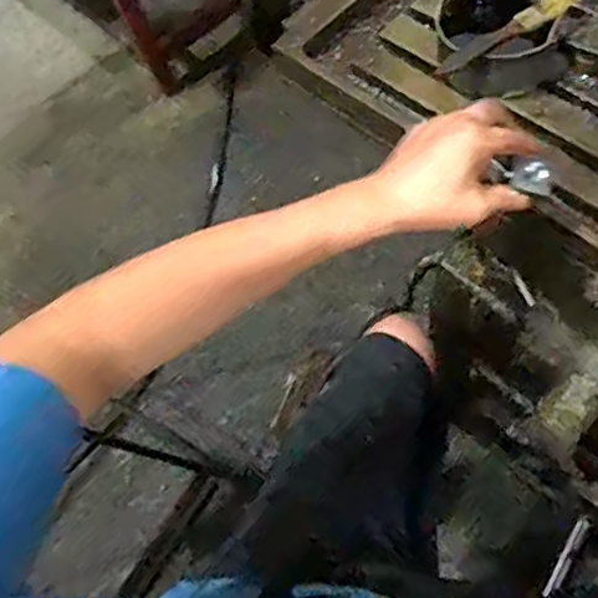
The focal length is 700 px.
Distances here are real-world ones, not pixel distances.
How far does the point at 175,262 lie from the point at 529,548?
0.446 m

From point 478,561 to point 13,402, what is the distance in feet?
1.486

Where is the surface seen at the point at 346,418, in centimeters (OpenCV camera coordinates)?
(5.5, 11.2, 73.6)

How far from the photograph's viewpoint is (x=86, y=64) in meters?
1.904

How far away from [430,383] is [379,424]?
0.229ft

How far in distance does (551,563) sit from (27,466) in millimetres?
484

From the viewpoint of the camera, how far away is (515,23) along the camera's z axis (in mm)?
555

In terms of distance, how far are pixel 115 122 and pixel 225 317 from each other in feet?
4.867

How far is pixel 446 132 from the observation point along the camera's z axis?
0.447m

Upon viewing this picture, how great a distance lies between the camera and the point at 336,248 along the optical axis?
1.474 ft

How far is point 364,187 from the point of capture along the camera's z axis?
45.2 cm

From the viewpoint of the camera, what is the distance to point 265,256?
17.41 inches

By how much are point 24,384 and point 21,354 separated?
0.036 meters

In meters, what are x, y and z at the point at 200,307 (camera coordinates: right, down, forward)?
(-0.054, 0.000, 0.443)

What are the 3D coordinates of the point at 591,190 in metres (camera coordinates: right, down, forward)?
(0.242, -0.089, 0.536)

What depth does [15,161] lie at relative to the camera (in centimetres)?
181.0

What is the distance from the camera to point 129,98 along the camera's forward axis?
70.95 inches

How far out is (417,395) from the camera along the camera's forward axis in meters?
0.744
